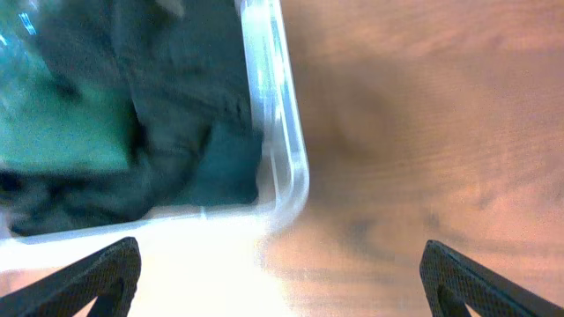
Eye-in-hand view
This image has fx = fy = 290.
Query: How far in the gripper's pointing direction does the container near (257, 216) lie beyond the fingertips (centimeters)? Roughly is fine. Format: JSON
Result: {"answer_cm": 16}
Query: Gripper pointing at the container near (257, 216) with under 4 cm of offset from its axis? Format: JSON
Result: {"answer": false}
